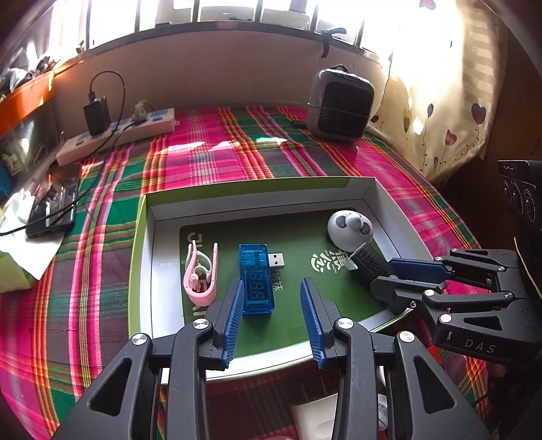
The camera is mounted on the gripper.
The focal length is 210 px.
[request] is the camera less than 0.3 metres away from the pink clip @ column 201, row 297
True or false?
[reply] True
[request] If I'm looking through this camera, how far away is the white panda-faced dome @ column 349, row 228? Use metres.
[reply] Approximately 0.181 metres
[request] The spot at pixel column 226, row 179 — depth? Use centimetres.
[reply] Approximately 23.4 centimetres
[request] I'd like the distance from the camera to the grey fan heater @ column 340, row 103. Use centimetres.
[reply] Approximately 29.4 centimetres
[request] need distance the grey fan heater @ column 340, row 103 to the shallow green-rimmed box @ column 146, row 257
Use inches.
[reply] Approximately 14.0 inches
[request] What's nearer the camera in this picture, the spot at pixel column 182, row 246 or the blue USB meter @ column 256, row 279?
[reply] The blue USB meter @ column 256, row 279
